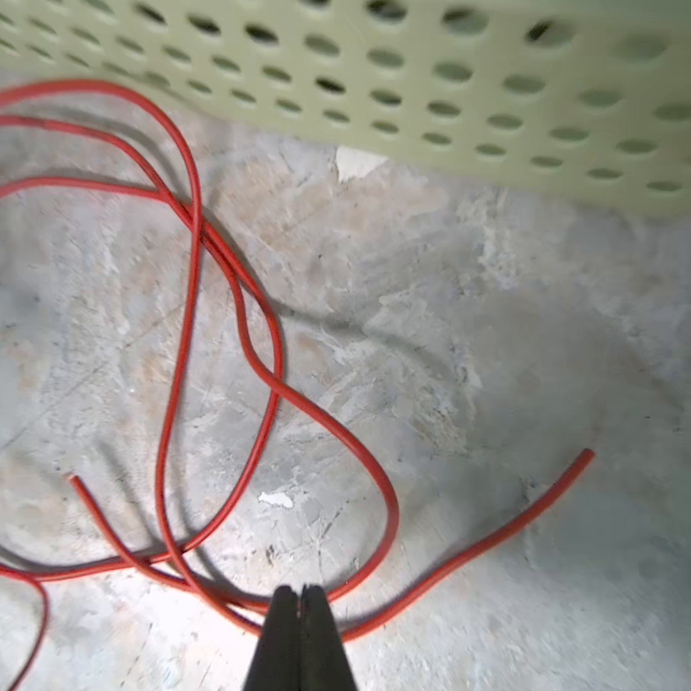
**how should the end effector move to reach the pale green rectangular basket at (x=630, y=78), relative to itself**
6.9 cm to the right; 9.3 cm up; 4.5 cm forward.

